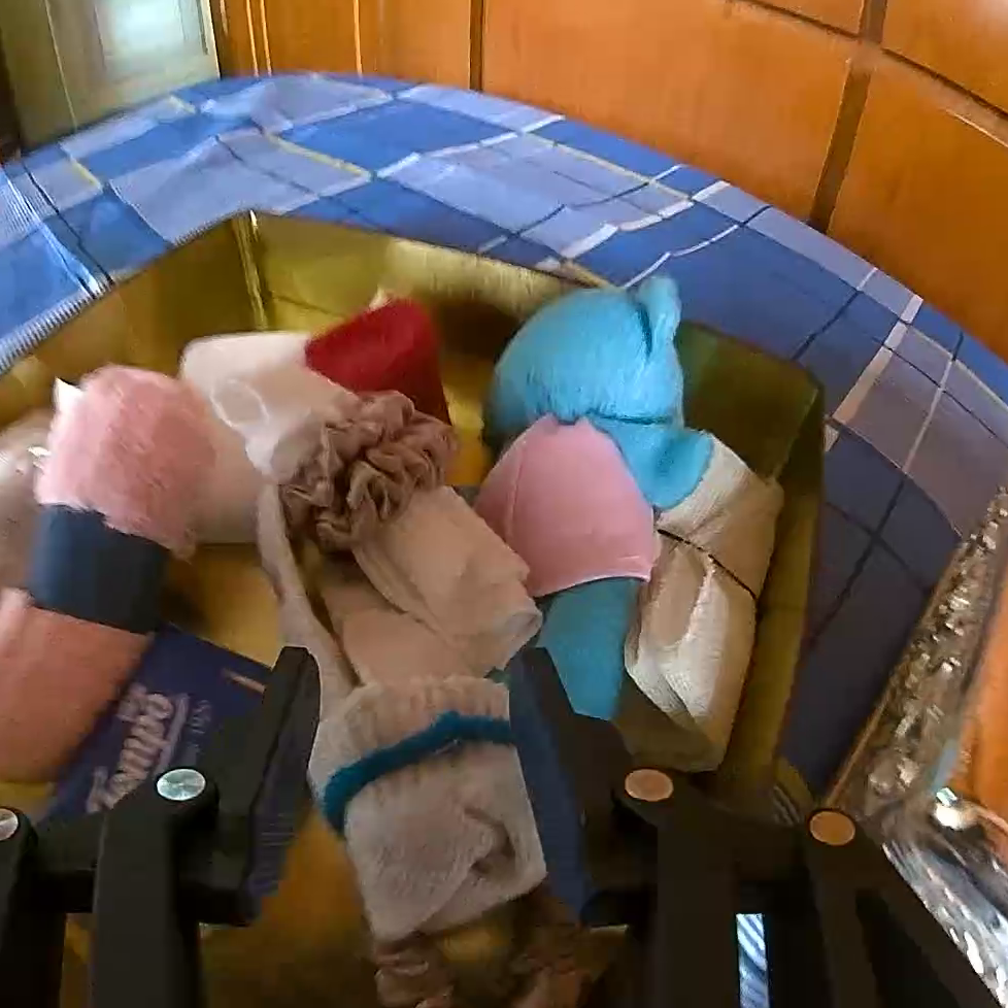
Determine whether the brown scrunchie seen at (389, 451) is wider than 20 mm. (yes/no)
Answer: Yes.
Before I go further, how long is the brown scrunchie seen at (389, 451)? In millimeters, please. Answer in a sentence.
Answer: Measured end to end, the brown scrunchie seen at (389, 451) is approximately 50 mm.
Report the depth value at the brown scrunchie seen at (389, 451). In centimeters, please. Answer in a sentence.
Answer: In camera coordinates, the brown scrunchie seen at (389, 451) has a depth of 17.1 cm.
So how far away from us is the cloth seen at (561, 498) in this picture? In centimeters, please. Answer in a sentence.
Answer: From the viewpoint of this photo, the cloth seen at (561, 498) is 18.1 cm away.
